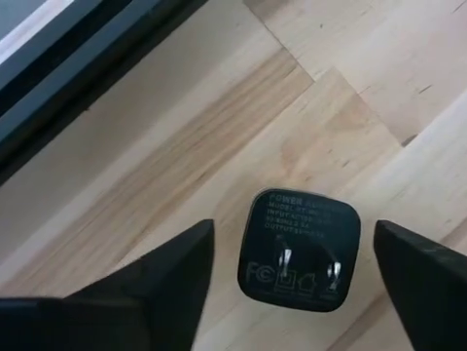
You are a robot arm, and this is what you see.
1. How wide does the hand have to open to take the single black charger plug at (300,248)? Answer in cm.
3.2 cm
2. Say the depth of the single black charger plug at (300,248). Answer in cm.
8.4 cm
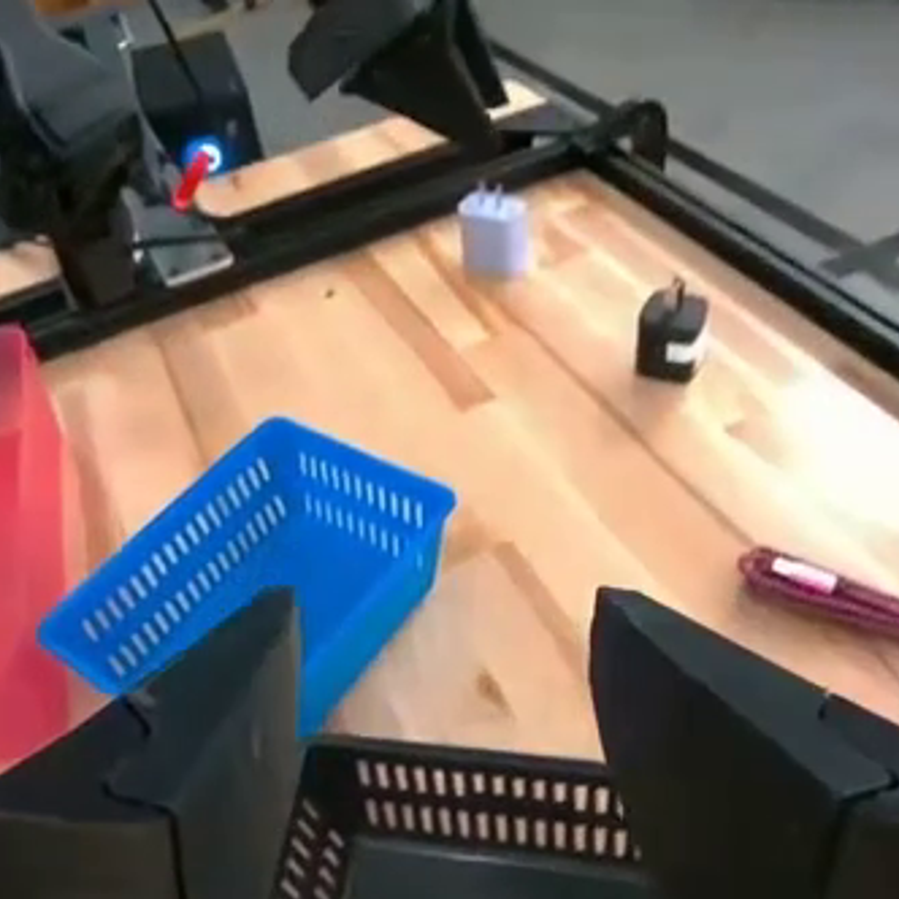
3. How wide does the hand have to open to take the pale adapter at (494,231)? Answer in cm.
4.4 cm
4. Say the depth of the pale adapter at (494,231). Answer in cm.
57.2 cm
